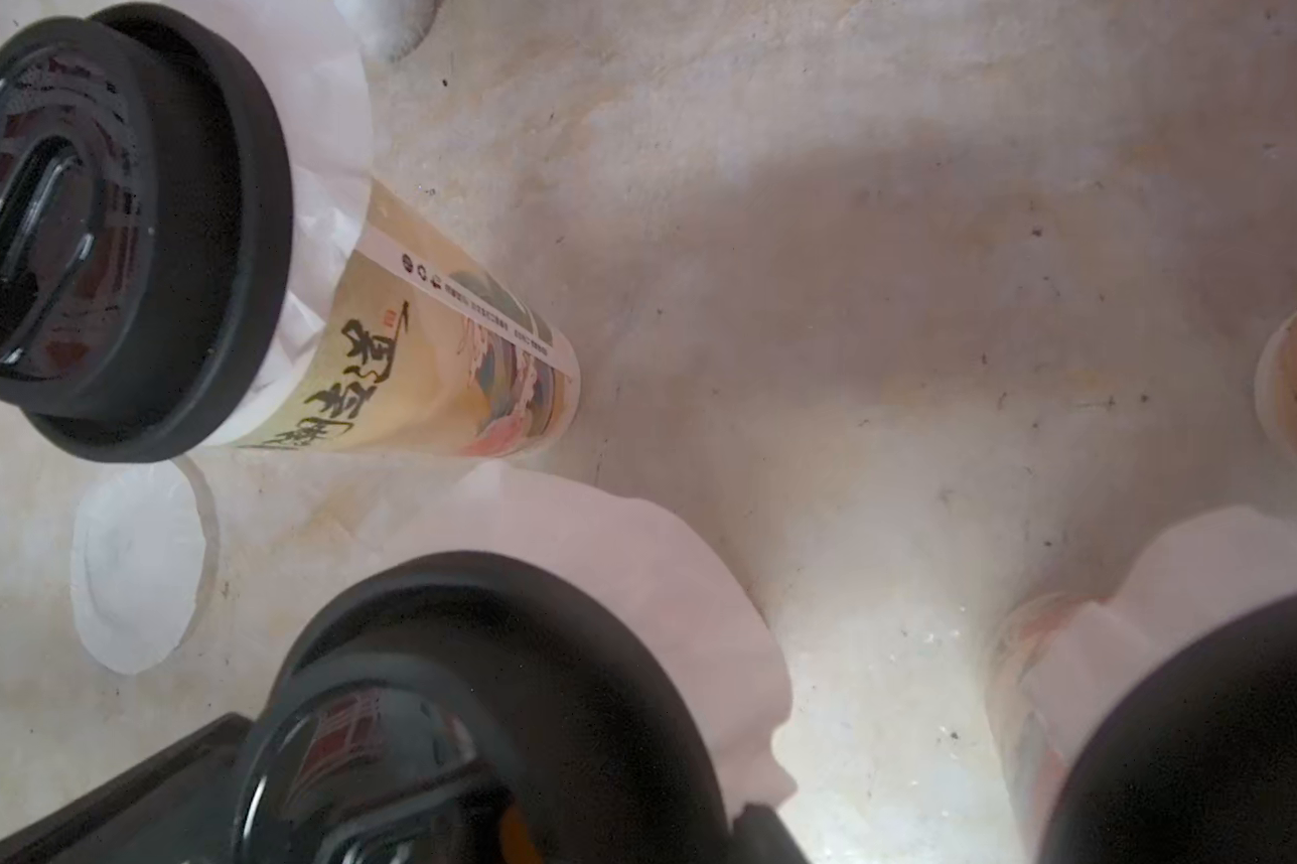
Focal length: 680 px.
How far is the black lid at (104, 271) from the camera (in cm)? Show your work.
Physical size ≈ 8.0 cm
Endpoints: (64, 449), (166, 8)
Size in the image = √((166 − 64)² + (449 − 8)²) = 453 px
Depth = focal length × physical size / size in the image = 680 × 8.0 / 453 = 12.0 cm
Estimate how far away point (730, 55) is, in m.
0.273
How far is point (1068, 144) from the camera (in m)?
0.228
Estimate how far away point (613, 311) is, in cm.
28.6
